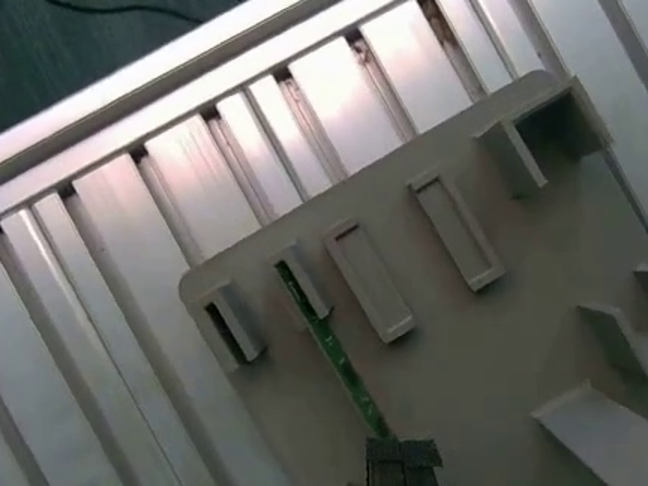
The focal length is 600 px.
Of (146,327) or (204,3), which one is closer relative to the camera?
(146,327)

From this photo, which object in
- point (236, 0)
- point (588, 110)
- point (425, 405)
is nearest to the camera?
point (588, 110)

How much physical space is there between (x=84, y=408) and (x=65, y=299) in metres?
0.05

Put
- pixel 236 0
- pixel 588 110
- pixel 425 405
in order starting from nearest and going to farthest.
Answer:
pixel 588 110
pixel 425 405
pixel 236 0

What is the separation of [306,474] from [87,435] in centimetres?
10.8

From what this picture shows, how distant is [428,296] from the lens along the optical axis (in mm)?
278

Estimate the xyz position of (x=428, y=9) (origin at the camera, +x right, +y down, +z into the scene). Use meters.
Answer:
(0.051, -0.115, 0.288)

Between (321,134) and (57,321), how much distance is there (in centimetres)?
15.7

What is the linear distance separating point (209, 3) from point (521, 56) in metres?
0.98

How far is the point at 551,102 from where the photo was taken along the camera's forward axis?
24.0 centimetres

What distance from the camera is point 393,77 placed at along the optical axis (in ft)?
0.94

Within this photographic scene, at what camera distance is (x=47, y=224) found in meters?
0.29

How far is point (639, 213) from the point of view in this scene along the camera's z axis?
0.915 feet

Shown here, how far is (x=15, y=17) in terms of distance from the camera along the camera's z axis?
1155 millimetres

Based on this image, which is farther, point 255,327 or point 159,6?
point 159,6

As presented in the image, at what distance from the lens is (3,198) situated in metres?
0.29

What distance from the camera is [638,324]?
0.27 metres

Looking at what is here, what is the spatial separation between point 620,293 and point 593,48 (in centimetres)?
12.0

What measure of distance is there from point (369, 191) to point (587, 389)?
0.457ft

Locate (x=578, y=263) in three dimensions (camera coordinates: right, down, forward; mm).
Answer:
(121, 10, 275)

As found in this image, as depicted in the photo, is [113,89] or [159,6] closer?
[113,89]

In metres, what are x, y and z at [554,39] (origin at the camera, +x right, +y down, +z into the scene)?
(0.113, -0.099, 0.282)

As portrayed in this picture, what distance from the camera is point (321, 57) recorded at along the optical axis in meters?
0.29
